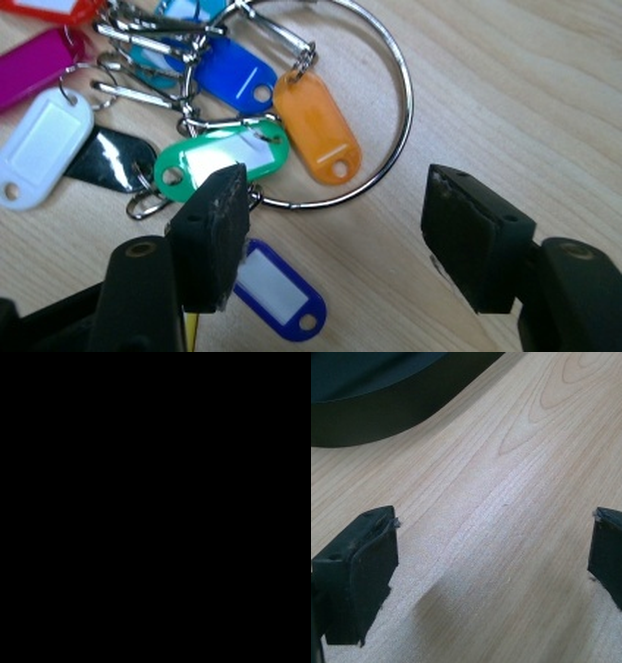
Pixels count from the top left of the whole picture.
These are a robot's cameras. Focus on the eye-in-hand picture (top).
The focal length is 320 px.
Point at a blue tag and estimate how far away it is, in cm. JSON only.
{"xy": [283, 292], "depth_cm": 12.1}
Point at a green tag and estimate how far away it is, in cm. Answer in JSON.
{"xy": [220, 157], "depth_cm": 11.3}
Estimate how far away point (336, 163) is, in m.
0.13
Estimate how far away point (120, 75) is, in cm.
12.0
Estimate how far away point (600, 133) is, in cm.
14.1
